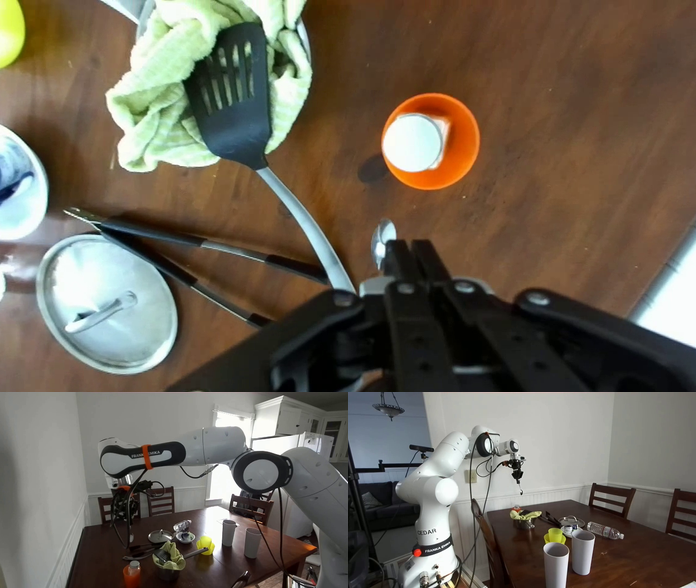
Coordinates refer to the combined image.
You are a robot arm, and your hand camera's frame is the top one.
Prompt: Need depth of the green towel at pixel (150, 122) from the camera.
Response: 37 centimetres.

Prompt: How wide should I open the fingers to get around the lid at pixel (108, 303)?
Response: 19 centimetres.

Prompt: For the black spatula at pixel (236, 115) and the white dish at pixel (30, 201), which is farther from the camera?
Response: The white dish.

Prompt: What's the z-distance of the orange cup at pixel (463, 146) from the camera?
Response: 37 centimetres.

